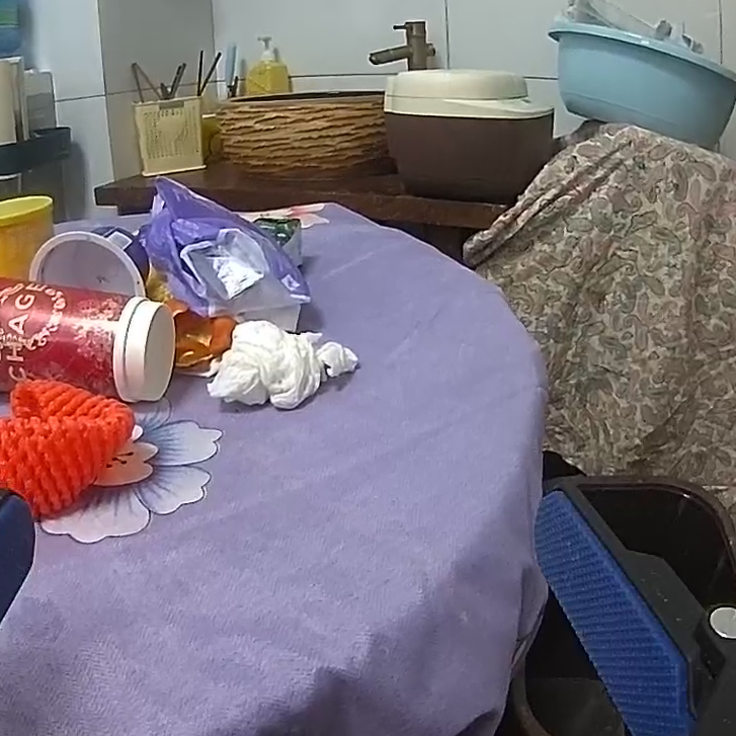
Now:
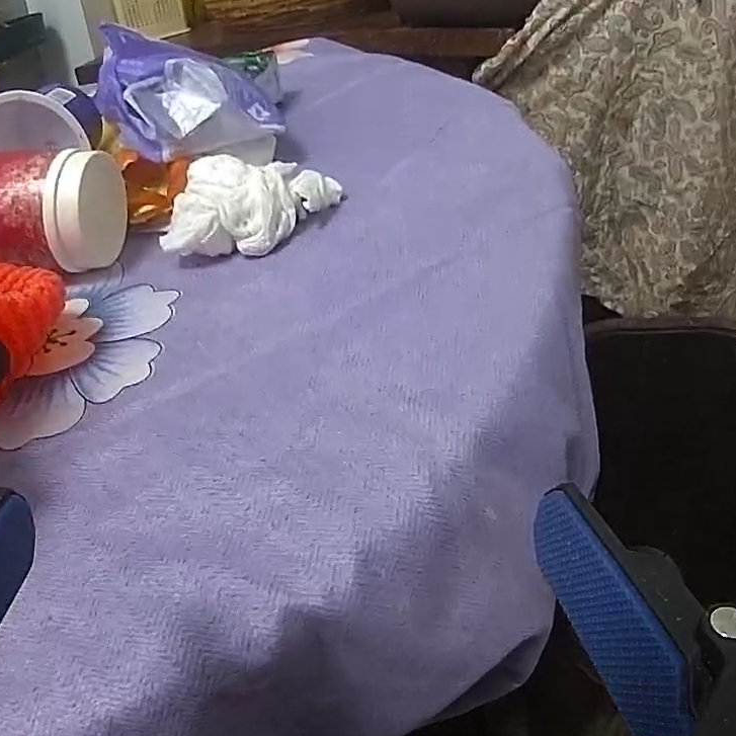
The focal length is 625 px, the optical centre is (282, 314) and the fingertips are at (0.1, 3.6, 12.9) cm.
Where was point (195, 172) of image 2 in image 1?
[241, 333]
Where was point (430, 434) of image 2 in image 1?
[423, 559]
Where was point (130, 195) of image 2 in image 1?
[176, 341]
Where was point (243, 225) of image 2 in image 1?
[278, 383]
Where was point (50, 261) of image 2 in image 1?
[112, 391]
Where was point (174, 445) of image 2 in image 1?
[227, 554]
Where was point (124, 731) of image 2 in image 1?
out of view
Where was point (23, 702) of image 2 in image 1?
[114, 731]
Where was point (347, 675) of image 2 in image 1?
[351, 731]
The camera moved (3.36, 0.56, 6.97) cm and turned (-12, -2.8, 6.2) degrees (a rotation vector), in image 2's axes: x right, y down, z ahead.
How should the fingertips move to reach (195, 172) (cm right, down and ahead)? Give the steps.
Same point in image 1: (241, 333)
Lens distortion: small
Without the rotation = (241, 333) rotated by (12, 2.8, -6.2) degrees = (266, 204)
Shift in x = 266 − 195 = 71 px
Pixels from centre = 266 − 282 = -16 px
Depth = (focal length × move right − pixels from centre × move ahead) / shift = (625 × 3.36 − (-16) × 6.97) / 71 = (2100 − (-111.52)) / 71 = 2211.52 / 71 = 31.1 cm
Right of the camera ≈ -4.4 cm
Down from the camera ≈ -7.2 cm
From the fingertips = (right, down, depth) − fingertips = (-4.4, -7.2, 31.1) − (0.1, 3.6, 12.9) = (-4.5, -10.8, 18.2) cm
Between the fingers? no
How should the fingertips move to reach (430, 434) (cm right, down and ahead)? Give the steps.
Same point in image 1: (423, 559)
Lens distortion: too large to triangulate
Depth by eye ≈ 19.0 cm
Right of the camera ≈ 4.6 cm
Down from the camera ≈ 3.8 cm
From the fingertips = (right, down, depth) − fingertips = (4.6, 3.8, 19.0) − (0.1, 3.6, 12.9) = (4.5, 0.2, 6.1) cm
Between the fingers? no
